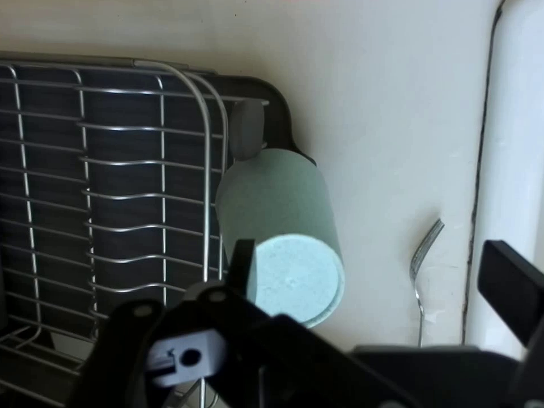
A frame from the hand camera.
<question>How far is the surface at (289, 90) from where the picture was taken? Roughly is fine. Write numbers in words.</question>
<answer>Thirty-seven centimetres.</answer>
<question>Am I right that the rack seen at (123, 229) is closer to the camera than the sink seen at (517, 141), or not? (Y/N)</question>
<answer>N.</answer>
<question>how far apart the cup seen at (280, 196) and the rack seen at (123, 229)
Roughly is fine. Write numbers in words.</question>
<answer>Twenty-three centimetres.</answer>
<question>Work out how much farther the counter seen at (390, 113) lies from the camera than the cup seen at (280, 196) does. Roughly is fine. Write numbers in words.</question>
<answer>Ten centimetres.</answer>
<question>What's the distance to the forks seen at (421, 250) from the camera position? Roughly is fine. Write numbers in words.</question>
<answer>Thirty-five centimetres.</answer>
<question>does the surface at (389, 168) sit closer to the lens than the surface at (519, 368) does
(Y/N)</question>
<answer>N.</answer>
<question>Distance of the surface at (357, 268) from the lens? Roughly is fine. Write numbers in words.</question>
<answer>Thirty-eight centimetres.</answer>
<question>For this image, determine the depth of the surface at (468, 349). Roughly is fine. Write numbers in words.</question>
<answer>Ten centimetres.</answer>
